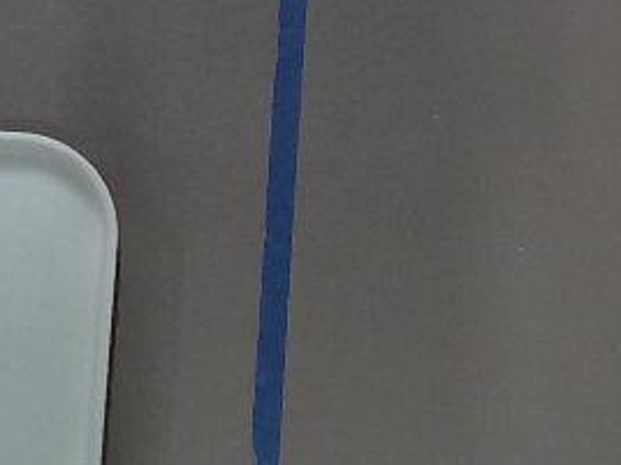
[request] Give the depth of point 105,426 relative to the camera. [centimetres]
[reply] 37.2cm
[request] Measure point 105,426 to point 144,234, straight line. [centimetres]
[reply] 6.7cm
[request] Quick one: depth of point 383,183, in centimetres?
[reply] 38.0cm
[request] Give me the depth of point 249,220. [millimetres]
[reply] 377mm
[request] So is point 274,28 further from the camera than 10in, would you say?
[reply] yep
